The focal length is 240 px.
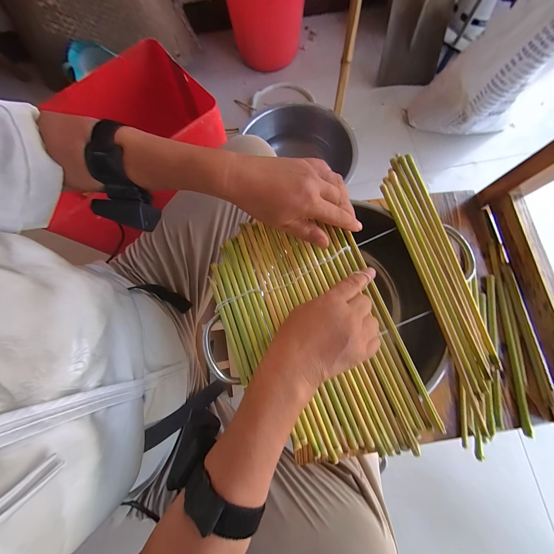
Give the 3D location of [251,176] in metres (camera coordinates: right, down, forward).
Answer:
(-0.024, -0.095, 0.226)

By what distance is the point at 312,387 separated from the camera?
21.7cm

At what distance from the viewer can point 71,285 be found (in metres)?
0.216

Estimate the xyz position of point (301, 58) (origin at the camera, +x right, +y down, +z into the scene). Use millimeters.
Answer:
(102, -930, 1022)

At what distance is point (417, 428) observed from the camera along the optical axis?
0.253m

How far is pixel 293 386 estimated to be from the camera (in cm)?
20.8

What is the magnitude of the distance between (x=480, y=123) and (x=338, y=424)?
1.091 m

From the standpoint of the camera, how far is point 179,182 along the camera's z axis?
24.6 centimetres

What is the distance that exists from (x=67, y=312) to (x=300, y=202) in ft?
0.757

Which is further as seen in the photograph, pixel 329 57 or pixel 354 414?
pixel 329 57

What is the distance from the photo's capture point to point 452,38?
912mm

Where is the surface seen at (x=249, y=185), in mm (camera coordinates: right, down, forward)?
(-27, -88, 231)

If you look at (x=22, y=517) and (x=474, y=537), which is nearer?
(x=22, y=517)

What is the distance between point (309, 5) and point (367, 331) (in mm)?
1420

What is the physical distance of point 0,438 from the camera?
0.460 ft

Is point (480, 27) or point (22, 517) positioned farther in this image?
point (480, 27)

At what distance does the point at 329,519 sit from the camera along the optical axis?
0.263 meters

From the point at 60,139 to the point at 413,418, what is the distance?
0.454 m

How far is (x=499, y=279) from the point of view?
369 mm

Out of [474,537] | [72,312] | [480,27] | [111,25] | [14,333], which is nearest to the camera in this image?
[14,333]

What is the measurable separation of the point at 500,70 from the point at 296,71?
716 mm

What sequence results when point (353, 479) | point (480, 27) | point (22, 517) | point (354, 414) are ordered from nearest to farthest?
point (22, 517)
point (354, 414)
point (353, 479)
point (480, 27)

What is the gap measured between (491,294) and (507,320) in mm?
48
